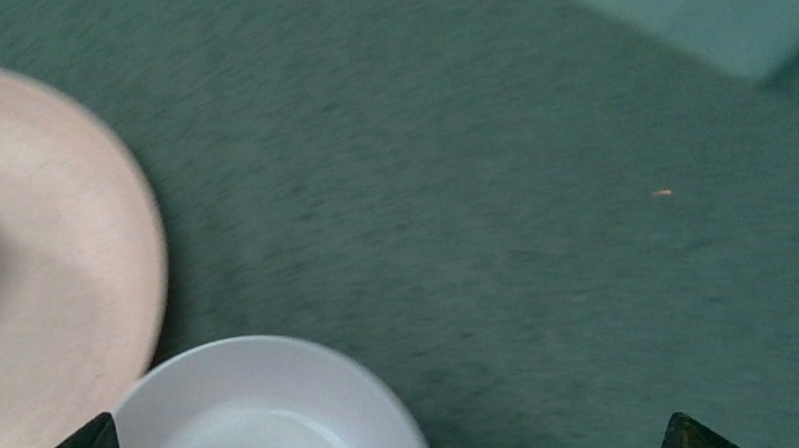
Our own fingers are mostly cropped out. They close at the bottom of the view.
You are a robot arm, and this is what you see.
1. What distance is the plate located at (39, 196) from the robot's fingertips?
a) 25.6 centimeters b) 16.5 centimeters c) 39.6 centimeters d) 10.6 centimeters
a)
